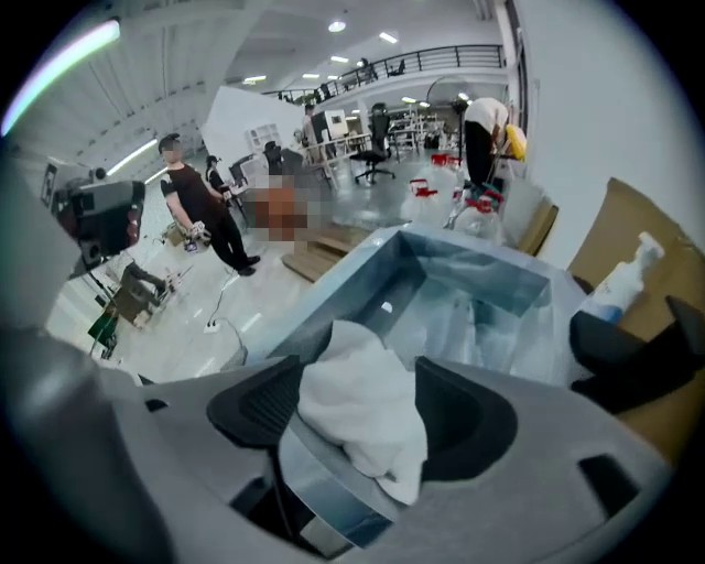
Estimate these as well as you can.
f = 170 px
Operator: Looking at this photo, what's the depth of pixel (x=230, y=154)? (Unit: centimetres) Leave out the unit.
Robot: 346.7
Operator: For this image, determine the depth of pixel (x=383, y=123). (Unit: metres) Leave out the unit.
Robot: 1.877
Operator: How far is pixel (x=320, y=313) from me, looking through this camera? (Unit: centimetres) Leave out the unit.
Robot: 27.9
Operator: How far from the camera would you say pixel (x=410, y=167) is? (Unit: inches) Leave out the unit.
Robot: 113.6
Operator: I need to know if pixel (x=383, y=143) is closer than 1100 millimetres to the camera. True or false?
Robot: False
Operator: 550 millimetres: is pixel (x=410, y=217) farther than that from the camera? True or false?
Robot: True
